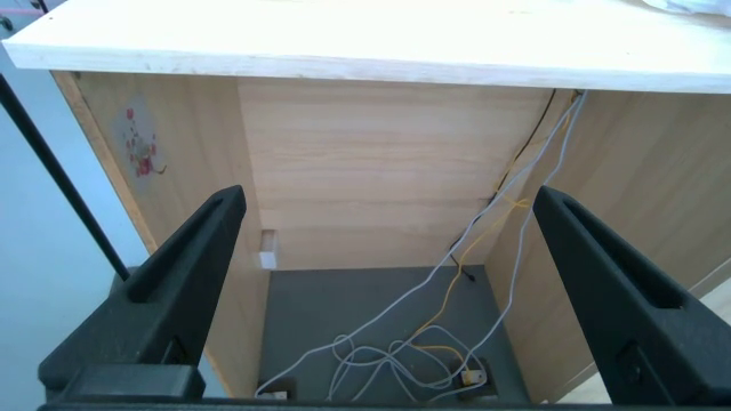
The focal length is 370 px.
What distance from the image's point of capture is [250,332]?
943mm

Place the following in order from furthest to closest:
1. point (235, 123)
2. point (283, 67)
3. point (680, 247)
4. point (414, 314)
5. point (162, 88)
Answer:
1. point (414, 314)
2. point (235, 123)
3. point (680, 247)
4. point (162, 88)
5. point (283, 67)

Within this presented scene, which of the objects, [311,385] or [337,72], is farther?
[311,385]

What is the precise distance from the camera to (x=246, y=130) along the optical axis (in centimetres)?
88.4

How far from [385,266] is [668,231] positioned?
80.5cm

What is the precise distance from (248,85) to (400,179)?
44.5cm

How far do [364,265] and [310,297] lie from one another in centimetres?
21.0

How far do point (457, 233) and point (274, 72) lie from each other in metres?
1.044

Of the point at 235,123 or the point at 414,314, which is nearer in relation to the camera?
the point at 235,123

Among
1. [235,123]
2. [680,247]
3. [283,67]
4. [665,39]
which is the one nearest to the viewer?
[283,67]

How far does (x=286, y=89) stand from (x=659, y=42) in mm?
656

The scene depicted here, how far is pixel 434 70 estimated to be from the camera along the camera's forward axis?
10.32 inches

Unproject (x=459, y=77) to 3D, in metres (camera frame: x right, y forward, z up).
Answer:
(0.065, 0.271, 0.096)

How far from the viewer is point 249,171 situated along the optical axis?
0.931 meters

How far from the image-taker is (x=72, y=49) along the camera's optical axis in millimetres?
238

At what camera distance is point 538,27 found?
0.338 meters

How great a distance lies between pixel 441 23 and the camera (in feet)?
1.060

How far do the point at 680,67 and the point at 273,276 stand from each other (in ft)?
3.777

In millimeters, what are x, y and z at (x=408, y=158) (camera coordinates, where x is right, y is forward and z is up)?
(105, 989, 143)

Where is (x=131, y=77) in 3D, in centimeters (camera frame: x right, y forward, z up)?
(-22.0, 36.0, 12.8)

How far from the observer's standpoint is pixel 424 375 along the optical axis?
3.636 feet

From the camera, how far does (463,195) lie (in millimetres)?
1104

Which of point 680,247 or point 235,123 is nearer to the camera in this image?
point 680,247
